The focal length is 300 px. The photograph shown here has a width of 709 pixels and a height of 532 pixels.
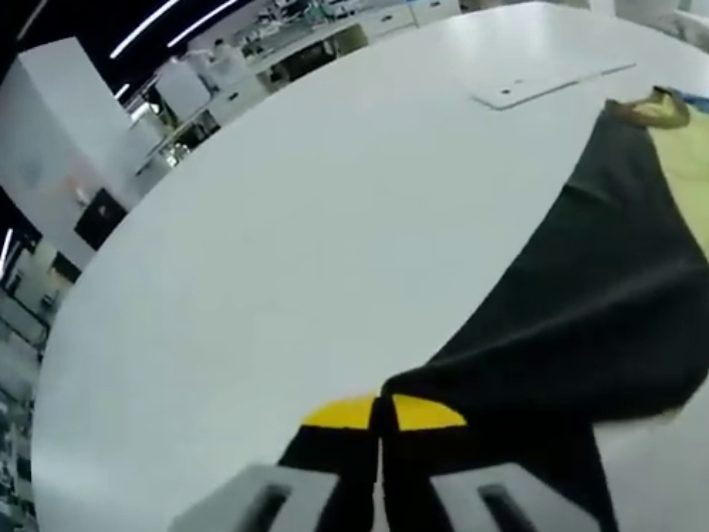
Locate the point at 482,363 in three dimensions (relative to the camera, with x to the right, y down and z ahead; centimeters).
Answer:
(5.4, 4.1, 11.4)

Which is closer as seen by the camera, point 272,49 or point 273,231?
point 273,231

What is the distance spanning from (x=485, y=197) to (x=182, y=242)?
0.38 metres

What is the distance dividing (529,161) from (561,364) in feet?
0.53

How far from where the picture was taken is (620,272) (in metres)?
0.11

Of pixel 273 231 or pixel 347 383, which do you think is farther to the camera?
pixel 273 231

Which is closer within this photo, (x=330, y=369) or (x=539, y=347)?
(x=539, y=347)

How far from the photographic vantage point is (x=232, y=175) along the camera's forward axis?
0.43m

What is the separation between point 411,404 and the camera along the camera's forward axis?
101 mm

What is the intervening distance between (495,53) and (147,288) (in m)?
0.63

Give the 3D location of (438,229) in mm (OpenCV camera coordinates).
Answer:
(55, -24, 191)

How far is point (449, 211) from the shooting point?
19.7 centimetres

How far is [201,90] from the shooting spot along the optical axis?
1.61 meters

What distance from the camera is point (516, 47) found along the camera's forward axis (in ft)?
1.11

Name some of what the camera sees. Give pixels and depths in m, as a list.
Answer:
- garment (594,306): 0.110 m

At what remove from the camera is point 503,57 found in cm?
32.6

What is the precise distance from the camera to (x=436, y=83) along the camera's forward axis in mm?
335

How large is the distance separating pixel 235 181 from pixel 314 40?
6.489 feet
